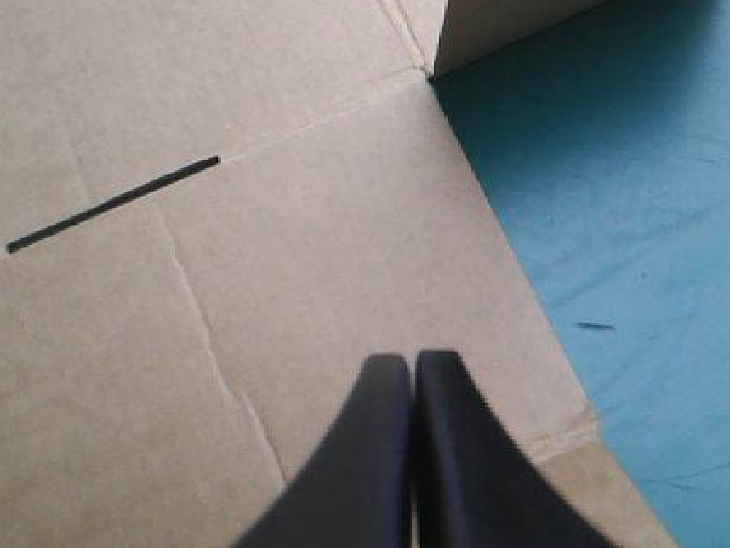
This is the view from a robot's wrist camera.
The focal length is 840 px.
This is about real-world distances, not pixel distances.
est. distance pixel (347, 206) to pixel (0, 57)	10.9 centimetres.
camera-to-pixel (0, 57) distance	24.1 centimetres.
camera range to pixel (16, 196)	23.2 centimetres.
